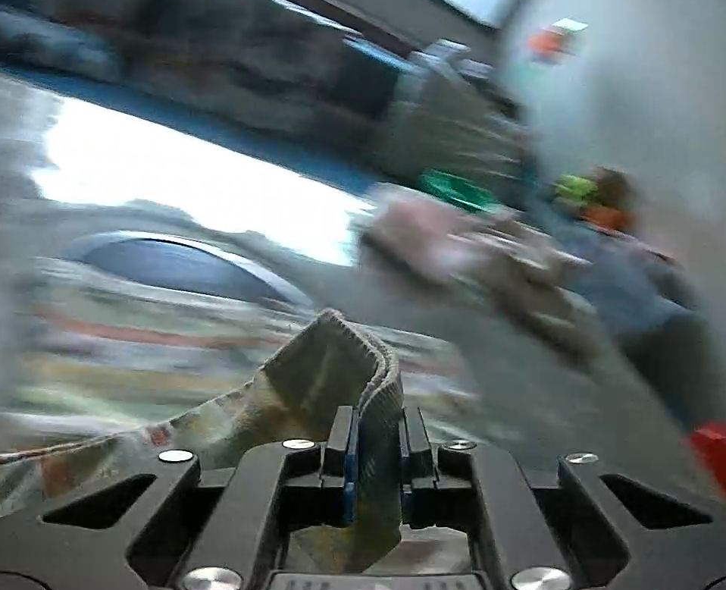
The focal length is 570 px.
<question>How far off is the surface at column 545, row 103 from whoever took this picture? No need to be exact.</question>
<answer>Somewhere near 249 centimeters.</answer>
<question>The surface at column 565, row 210 or the surface at column 433, row 214: which one is farther away from the camera?</question>
<answer>It would be the surface at column 565, row 210.</answer>
<question>Give me the range from the camera to the surface at column 711, row 447. No need to be exact.</question>
<answer>Around 126 centimeters.</answer>
<question>Out of the surface at column 32, row 277 and the surface at column 488, row 327, which one is the farther away?</question>
<answer>The surface at column 488, row 327, I'd say.</answer>
<question>What's the depth of the surface at column 621, row 158 in this frame? No need to be exact.</question>
<answer>207 centimeters, roughly.</answer>
<question>In three-dimensional space, how far apart are the surface at column 488, row 327 and the surface at column 545, row 103? No need to be exact.</question>
<answer>Estimated: 224 centimeters.</answer>
<question>Not the pixel distance, the real one: how far is the surface at column 565, row 210 from the surface at column 433, row 214? No need to be exact.</question>
<answer>~166 centimeters</answer>
